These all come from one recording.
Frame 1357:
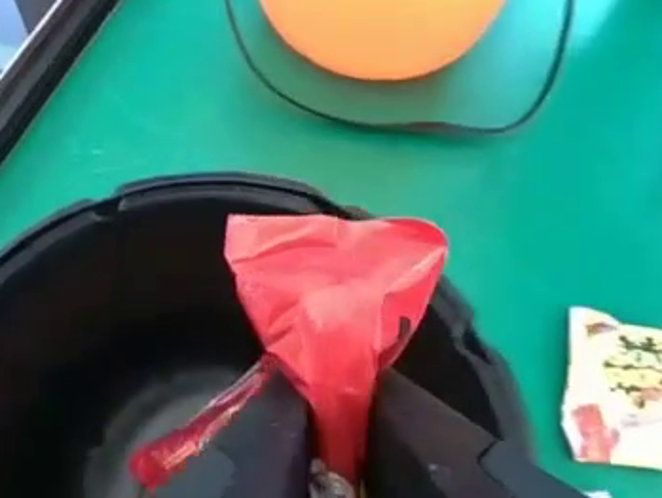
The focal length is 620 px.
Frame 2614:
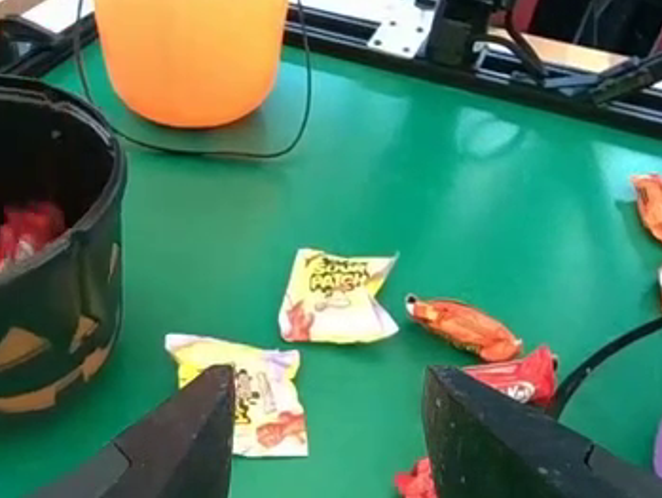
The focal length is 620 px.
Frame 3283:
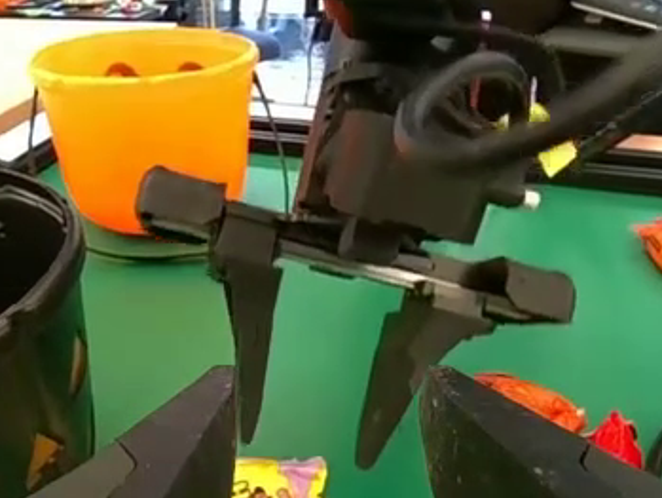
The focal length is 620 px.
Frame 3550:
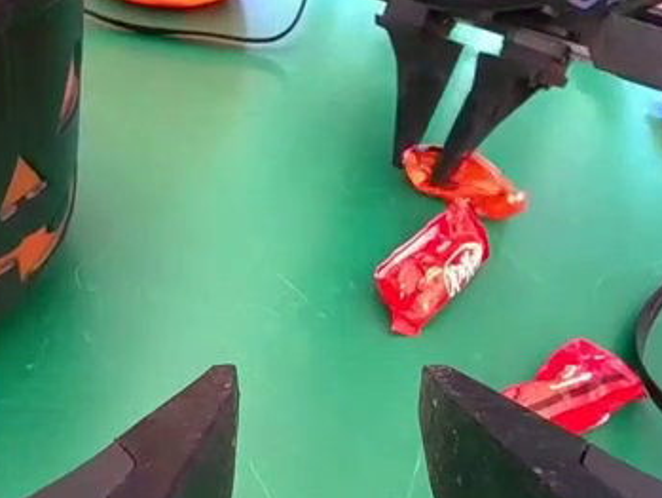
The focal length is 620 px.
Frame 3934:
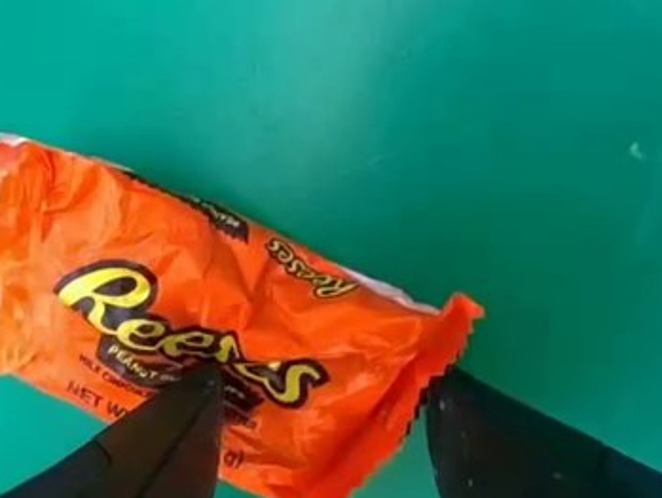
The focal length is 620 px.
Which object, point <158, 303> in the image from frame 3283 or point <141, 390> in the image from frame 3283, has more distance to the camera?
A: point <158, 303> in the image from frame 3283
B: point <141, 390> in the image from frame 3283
A
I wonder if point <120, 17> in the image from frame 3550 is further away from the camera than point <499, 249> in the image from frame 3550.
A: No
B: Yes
B
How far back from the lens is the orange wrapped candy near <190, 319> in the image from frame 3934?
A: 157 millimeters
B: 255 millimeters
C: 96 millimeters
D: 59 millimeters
C
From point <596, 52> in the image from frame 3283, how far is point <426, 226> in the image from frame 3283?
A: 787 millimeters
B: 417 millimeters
A
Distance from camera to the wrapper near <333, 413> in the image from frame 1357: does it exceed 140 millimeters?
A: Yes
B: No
B
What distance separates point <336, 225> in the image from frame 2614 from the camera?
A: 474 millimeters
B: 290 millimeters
A
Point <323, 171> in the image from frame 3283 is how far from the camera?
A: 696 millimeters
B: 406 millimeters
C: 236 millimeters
C
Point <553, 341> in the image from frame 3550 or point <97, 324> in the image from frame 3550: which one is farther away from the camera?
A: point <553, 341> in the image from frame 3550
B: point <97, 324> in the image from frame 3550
A
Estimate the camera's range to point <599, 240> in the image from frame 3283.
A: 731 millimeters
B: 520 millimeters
B
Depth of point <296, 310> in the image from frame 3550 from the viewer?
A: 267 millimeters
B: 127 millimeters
A
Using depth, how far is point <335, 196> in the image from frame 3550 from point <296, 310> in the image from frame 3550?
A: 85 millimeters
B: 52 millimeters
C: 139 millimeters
A
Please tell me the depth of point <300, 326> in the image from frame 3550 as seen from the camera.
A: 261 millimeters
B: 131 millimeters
A
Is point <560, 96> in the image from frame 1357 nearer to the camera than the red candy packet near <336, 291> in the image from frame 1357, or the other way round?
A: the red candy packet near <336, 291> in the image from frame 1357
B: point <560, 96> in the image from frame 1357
A
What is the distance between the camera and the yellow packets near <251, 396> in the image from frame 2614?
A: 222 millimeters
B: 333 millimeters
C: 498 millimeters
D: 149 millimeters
B
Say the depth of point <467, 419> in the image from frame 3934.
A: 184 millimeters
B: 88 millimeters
B
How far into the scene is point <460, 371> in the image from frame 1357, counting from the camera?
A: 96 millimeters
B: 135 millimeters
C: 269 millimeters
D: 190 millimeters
D
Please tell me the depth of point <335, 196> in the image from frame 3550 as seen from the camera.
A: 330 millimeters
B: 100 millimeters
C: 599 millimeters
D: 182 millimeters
A
